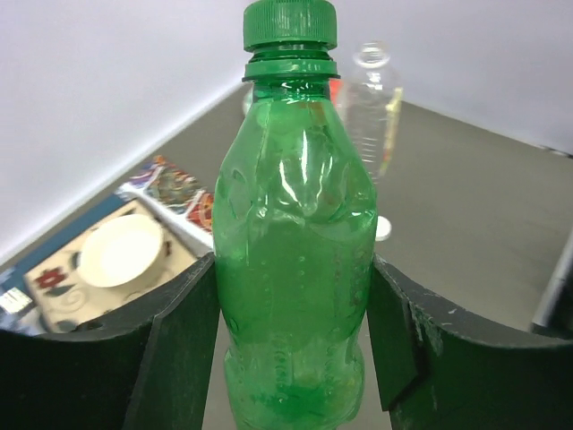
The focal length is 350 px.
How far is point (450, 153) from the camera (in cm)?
62.5
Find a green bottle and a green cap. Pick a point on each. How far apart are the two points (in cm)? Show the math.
Green bottle: pixel (295, 214), depth ~ 10.4 cm
Green cap: pixel (271, 21), depth ~ 10.1 cm
Offset in the image plane ~ 5.6 cm
Depth offset = 10.4 - 10.1 = 0.3 cm
Distance = sqrt(offset in the image plane**2 + depth offset**2) = sqrt(5.6**2 + 0.3**2) = 5.6 cm
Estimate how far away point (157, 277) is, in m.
0.509
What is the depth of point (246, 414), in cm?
13.6
